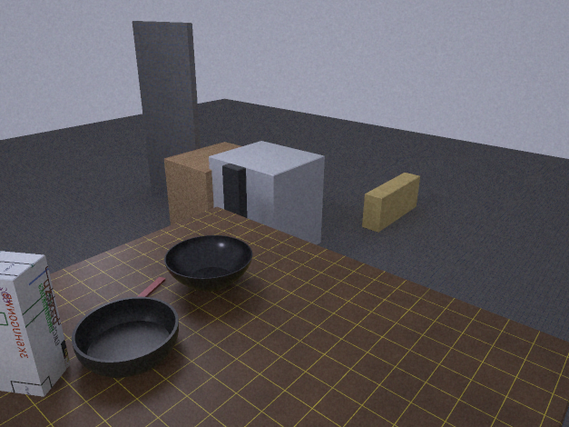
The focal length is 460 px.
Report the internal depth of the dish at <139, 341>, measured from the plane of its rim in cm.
2.9 centimetres

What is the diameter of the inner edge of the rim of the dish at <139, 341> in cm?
11.3 centimetres

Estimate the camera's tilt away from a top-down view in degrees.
66°

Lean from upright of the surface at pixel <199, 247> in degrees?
32°

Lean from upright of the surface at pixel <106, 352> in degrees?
90°

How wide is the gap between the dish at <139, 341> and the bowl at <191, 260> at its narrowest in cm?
4.3 centimetres

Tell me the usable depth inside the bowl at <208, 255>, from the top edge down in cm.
4.0 centimetres

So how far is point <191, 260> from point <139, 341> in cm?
17.3 centimetres

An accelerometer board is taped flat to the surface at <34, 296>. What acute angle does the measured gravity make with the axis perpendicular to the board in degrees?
90°

